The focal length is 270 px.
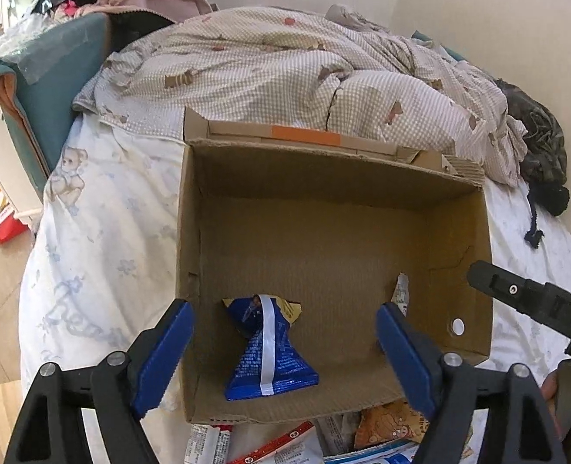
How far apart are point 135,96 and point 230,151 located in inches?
17.86

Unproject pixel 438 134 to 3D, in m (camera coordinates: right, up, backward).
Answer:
(0.257, 0.164, -0.377)

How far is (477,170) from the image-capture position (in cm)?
23.3

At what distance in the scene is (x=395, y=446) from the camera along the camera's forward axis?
16.5cm

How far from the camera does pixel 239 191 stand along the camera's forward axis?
24.6cm

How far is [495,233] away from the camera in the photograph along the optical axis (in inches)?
15.81

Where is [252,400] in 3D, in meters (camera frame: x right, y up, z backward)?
(-0.024, -0.123, -0.168)

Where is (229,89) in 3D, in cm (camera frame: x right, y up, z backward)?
(-10.2, 25.9, -43.1)

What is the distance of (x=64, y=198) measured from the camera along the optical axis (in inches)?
11.42

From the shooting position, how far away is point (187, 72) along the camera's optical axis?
437mm

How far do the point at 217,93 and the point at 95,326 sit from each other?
0.42 meters

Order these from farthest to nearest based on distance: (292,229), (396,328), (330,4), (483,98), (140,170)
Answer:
(330,4) → (483,98) → (140,170) → (292,229) → (396,328)

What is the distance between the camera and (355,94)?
0.40 metres

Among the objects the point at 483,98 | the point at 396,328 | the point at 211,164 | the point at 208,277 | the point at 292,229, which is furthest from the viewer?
the point at 483,98

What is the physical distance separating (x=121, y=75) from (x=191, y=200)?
528mm

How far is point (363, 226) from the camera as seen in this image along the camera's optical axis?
0.948 ft

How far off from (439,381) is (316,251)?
0.694 ft

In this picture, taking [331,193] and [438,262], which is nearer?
[331,193]

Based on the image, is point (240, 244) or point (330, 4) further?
point (330, 4)

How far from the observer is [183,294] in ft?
0.49

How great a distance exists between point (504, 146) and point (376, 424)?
709 mm

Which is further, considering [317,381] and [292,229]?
[292,229]

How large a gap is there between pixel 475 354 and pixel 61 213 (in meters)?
0.53
